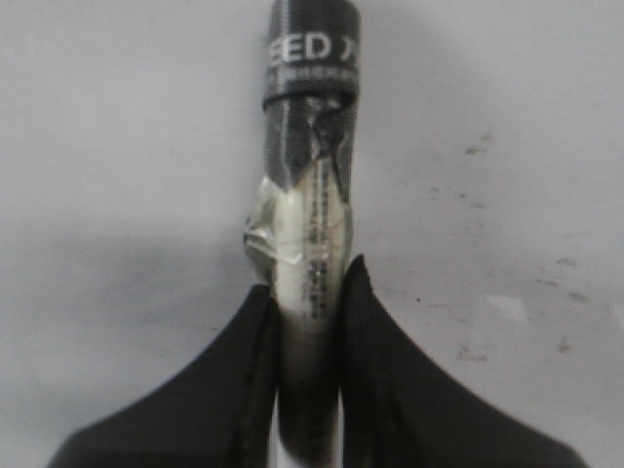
Q1. Which is further into the scene, the surface at (438, 222) or the surface at (310, 231)?
A1. the surface at (438, 222)

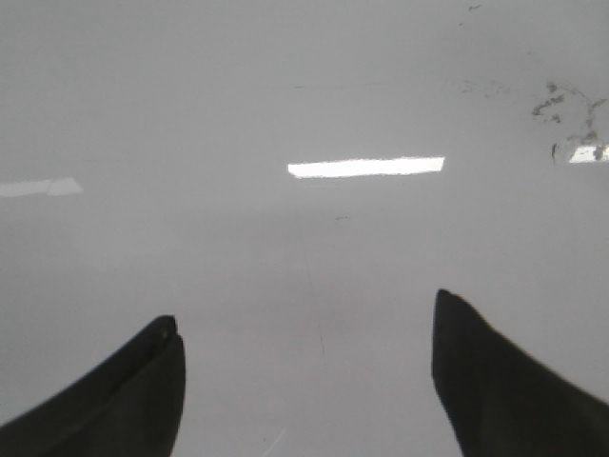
Q2. Which is further into the scene, the surface at (491, 392) or the surface at (41, 275)?
A2. the surface at (41, 275)

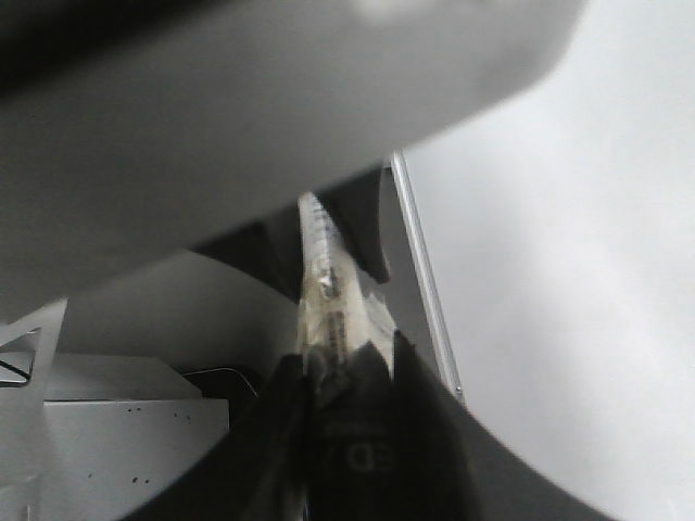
Q3. Which is further into the scene, the surface at (637, 100) or the surface at (489, 98)?
A3. the surface at (637, 100)

